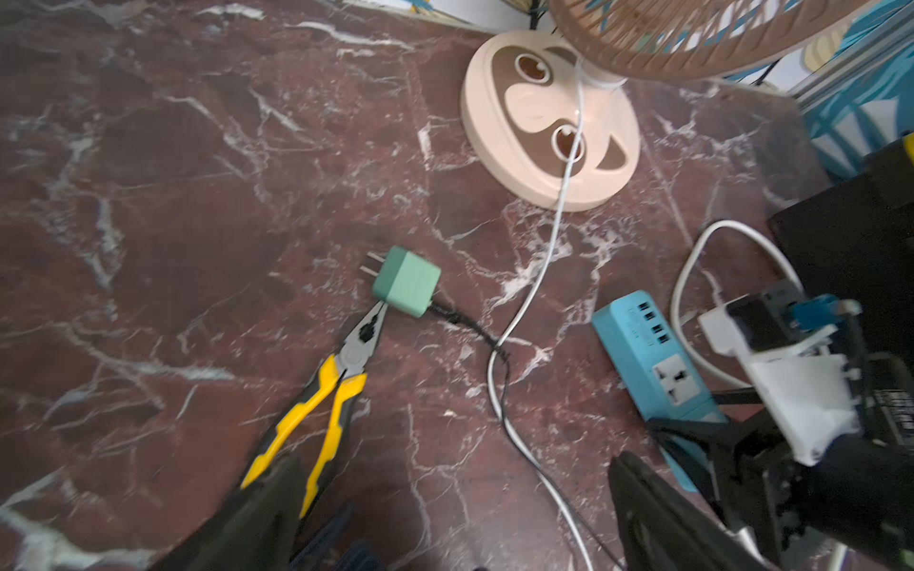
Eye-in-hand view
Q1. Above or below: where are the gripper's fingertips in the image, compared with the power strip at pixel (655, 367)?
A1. below

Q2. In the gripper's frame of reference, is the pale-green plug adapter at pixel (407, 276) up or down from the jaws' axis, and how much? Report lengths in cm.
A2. down 2.3cm

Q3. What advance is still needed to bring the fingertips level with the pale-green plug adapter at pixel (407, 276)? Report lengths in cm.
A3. roughly 17.0cm

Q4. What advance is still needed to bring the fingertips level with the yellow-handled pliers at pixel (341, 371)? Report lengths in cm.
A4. roughly 12.1cm

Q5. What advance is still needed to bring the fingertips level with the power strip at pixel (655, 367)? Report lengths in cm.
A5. roughly 16.4cm

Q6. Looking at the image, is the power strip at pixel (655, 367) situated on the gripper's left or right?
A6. right

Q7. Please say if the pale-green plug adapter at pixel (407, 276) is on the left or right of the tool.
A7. left

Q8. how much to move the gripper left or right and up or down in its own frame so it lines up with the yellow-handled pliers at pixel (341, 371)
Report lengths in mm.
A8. left 85mm, down 73mm

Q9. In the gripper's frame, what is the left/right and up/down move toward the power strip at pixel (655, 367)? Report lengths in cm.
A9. right 18.0cm, down 10.6cm

